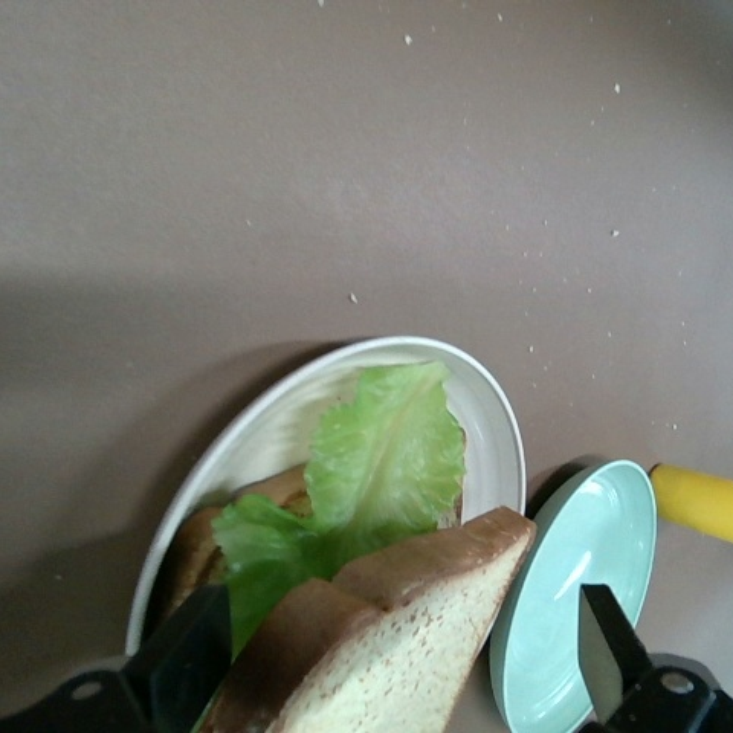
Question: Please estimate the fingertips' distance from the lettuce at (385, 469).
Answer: About 7.2 centimeters.

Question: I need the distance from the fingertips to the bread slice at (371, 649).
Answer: About 2.1 centimeters.

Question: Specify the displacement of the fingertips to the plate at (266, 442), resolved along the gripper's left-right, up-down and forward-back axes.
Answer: Left 5.3 centimeters; up 3.3 centimeters; forward 5.0 centimeters.

